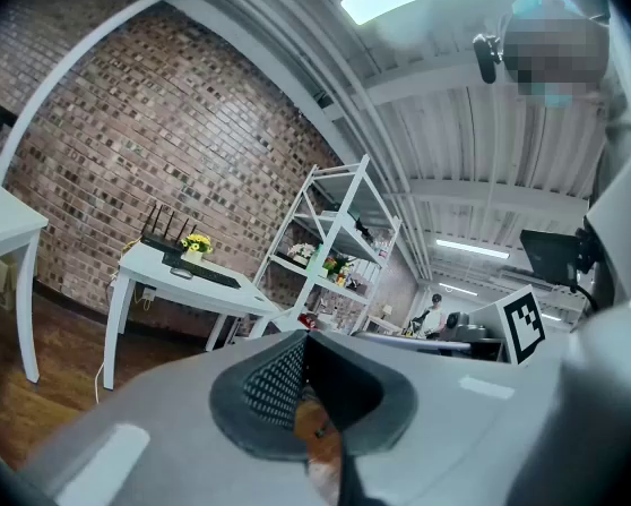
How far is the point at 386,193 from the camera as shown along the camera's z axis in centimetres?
263.8

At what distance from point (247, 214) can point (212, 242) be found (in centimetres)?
35.3

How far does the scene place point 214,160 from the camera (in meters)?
1.001

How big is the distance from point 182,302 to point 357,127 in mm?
2298

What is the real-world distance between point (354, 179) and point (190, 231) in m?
1.219

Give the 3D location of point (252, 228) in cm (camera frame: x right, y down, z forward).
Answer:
(-51.7, -20.5, 134.1)

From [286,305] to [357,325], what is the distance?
0.797 m

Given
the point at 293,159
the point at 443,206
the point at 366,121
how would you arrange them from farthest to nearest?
the point at 443,206, the point at 366,121, the point at 293,159

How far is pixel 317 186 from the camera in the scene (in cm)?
165.1

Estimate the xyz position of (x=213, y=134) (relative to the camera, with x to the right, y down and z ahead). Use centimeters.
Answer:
(-72.2, -84.8, 93.6)

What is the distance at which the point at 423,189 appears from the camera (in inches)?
89.31

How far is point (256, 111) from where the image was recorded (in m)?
1.090

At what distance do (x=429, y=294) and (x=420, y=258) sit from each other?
1.693 m

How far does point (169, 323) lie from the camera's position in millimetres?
984

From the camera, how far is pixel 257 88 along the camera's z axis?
102.5 cm

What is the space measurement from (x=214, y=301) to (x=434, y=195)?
281.8cm

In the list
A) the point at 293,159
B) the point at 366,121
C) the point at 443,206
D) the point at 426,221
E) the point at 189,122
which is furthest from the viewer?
the point at 426,221

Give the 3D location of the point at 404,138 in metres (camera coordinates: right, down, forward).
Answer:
(1.180, -1.471, 1.838)

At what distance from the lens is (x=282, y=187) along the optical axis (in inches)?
56.75

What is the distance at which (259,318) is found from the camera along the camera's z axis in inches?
36.30

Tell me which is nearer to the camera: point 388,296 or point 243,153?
point 243,153

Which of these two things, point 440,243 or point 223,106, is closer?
point 223,106

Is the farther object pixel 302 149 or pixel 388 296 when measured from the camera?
pixel 388 296
